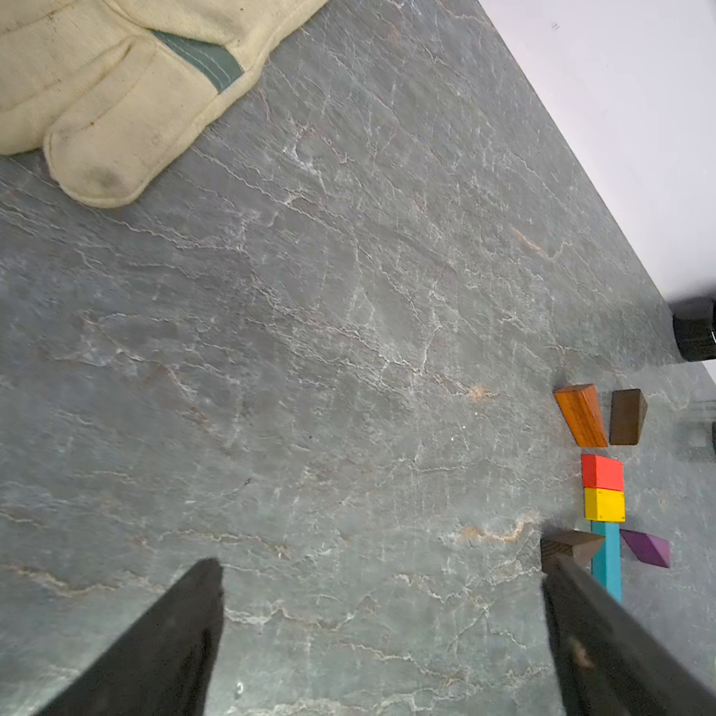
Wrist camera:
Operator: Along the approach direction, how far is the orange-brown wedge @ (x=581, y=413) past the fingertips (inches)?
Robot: 10.3 inches
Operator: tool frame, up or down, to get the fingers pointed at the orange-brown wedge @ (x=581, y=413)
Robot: down
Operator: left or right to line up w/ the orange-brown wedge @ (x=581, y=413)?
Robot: right
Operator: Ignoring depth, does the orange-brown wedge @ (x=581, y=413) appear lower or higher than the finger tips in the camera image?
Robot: higher
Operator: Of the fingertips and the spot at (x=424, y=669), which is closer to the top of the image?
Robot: the fingertips
